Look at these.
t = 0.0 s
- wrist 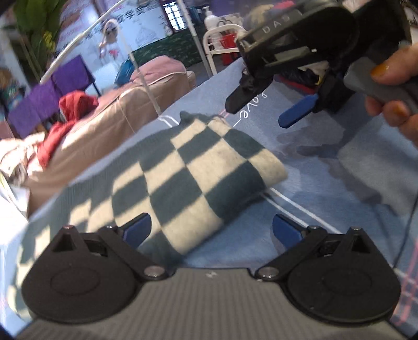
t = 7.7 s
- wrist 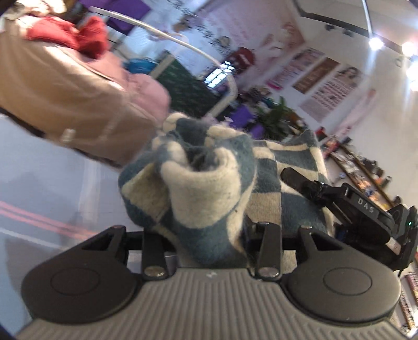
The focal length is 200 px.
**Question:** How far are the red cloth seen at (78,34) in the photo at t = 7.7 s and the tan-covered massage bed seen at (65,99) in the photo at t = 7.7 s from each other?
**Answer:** around 41.7 cm

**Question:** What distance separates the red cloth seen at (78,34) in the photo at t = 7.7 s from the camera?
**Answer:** around 69.4 cm

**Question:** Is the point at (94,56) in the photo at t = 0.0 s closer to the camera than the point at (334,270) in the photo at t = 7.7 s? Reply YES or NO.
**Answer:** NO

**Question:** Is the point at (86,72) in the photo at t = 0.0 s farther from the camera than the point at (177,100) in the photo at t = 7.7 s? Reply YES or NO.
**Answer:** NO

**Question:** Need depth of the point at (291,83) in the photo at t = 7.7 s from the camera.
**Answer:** around 317.7 cm

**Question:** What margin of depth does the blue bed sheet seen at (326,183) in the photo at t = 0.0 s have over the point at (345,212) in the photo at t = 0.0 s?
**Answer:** around 2.7 cm

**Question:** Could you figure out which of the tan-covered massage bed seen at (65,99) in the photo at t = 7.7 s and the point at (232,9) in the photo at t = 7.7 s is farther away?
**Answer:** the point at (232,9) in the photo at t = 7.7 s

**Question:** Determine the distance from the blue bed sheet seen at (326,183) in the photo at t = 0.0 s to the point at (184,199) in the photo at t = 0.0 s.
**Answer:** around 14.4 cm

